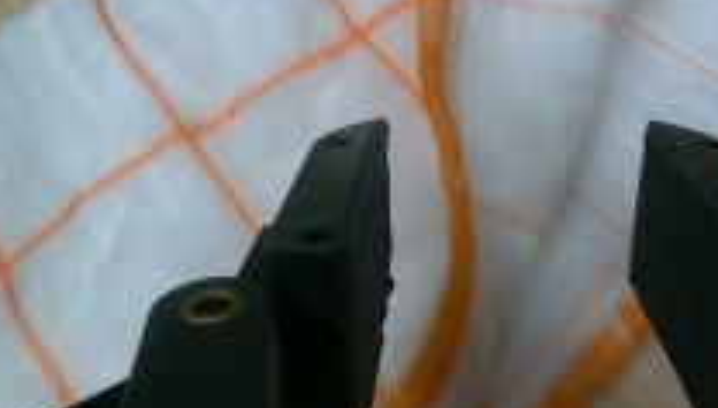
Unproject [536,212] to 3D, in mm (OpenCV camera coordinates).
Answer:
(36, 2, 150)

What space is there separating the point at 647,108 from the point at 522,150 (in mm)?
30

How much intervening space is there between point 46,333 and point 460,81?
0.093m

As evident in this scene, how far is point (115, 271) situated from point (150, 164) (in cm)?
2.2

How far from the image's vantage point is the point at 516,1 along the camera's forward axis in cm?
16.5

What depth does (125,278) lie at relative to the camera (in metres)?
0.144

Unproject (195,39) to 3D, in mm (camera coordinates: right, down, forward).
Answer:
(-34, -35, 162)

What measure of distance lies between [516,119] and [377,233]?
77mm

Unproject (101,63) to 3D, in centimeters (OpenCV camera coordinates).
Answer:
(-5.3, -3.0, 16.2)

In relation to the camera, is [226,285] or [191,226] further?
[191,226]

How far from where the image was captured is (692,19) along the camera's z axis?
0.548ft

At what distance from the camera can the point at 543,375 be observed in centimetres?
13.6

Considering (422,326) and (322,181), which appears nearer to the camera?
(322,181)

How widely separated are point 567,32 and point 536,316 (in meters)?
0.065

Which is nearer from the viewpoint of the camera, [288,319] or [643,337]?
[288,319]

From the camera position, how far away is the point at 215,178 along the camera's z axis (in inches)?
6.01

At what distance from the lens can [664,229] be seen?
8.8 cm

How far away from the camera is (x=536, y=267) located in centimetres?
14.5

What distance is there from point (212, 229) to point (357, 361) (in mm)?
75

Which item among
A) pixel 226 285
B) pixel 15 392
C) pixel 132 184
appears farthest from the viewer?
pixel 132 184

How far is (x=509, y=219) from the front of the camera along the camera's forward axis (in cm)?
15.0

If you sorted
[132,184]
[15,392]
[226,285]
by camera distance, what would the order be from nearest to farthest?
[226,285] → [15,392] → [132,184]

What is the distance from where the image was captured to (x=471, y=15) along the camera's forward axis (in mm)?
165
